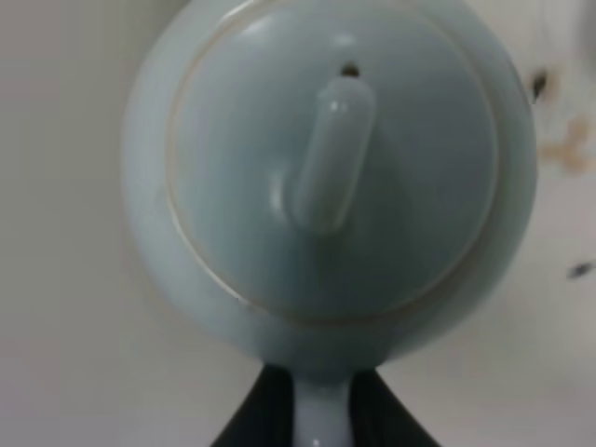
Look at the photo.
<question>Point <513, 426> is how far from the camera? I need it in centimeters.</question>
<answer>Approximately 29.6 cm.</answer>
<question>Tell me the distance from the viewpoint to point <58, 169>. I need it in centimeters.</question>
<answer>Approximately 30.4 cm.</answer>
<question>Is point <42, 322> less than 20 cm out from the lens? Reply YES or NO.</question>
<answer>NO.</answer>
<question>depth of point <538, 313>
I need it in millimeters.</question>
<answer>Approximately 277 mm.</answer>
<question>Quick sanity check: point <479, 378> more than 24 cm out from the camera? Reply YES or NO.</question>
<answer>YES.</answer>
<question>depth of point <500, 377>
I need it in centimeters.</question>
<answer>Approximately 29.6 cm.</answer>
